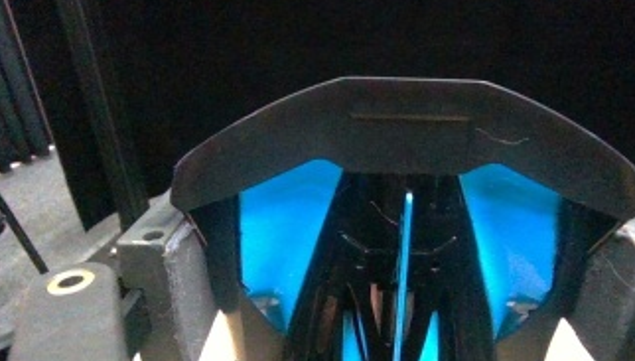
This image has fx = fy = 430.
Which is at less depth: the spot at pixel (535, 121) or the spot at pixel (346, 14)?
the spot at pixel (535, 121)
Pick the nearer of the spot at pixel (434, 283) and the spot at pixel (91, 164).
the spot at pixel (434, 283)
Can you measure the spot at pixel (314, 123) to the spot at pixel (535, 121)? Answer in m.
0.033 metres
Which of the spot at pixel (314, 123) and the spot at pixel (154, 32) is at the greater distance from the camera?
the spot at pixel (154, 32)
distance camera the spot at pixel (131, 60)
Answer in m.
1.420 metres
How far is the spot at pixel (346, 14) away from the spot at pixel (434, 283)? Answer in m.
1.193 metres
